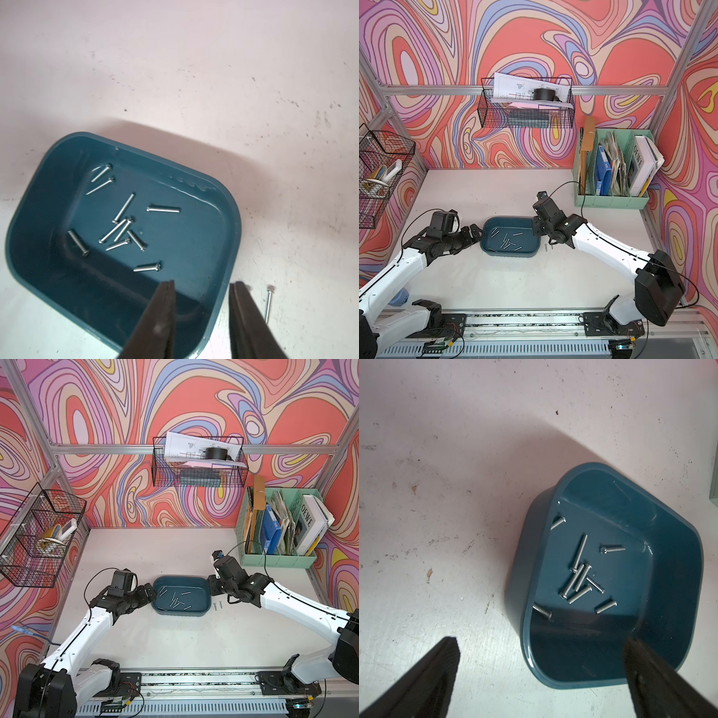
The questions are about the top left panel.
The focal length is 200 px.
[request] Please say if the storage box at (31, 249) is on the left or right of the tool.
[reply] Hmm, left.
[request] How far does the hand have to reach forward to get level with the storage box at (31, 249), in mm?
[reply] Something like 118 mm.
